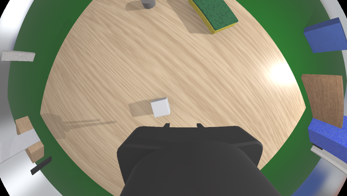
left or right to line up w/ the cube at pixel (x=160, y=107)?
Left.
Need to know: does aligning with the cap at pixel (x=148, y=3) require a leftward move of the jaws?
Yes.
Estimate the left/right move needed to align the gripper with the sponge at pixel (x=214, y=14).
6.9 centimetres to the right.
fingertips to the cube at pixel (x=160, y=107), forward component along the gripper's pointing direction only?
About 5.6 centimetres.
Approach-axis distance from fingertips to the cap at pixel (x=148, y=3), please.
About 6.1 centimetres.
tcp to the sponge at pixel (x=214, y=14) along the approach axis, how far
About 5.4 centimetres.
